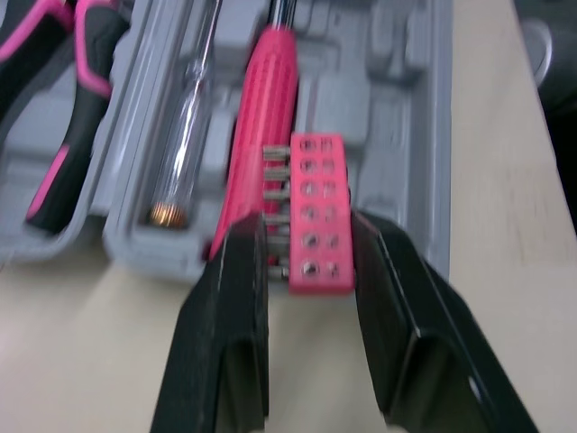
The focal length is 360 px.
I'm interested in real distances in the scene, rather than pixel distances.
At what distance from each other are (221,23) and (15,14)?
0.261ft

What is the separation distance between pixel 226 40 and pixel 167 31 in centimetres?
2.3

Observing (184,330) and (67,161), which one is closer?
(184,330)

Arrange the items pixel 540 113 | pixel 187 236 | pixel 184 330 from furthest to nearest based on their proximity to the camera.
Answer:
pixel 540 113 → pixel 187 236 → pixel 184 330

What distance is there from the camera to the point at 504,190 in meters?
0.162

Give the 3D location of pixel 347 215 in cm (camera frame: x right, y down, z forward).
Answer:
(1.6, 0.0, 10.0)

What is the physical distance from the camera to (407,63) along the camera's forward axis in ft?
0.466

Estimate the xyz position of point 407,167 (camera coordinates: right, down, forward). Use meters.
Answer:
(0.047, -0.020, 0.141)

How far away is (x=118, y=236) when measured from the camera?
112 millimetres

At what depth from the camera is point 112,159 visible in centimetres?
12.2

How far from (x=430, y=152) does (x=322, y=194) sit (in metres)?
0.049

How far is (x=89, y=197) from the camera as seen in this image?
0.118 meters

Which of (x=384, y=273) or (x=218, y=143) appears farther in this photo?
(x=218, y=143)

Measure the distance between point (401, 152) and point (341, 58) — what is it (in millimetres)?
49

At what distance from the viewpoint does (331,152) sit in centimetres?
12.1

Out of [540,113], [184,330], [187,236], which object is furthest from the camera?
[540,113]

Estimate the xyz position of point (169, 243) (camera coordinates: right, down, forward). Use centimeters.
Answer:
(-3.9, 0.9, 11.5)

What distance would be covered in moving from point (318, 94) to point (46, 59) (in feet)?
0.368

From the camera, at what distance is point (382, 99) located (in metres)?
0.149

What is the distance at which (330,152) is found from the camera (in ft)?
0.398

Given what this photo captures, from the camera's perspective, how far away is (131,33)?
137 millimetres

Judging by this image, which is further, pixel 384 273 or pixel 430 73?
pixel 430 73

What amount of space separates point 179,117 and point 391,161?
0.279 feet
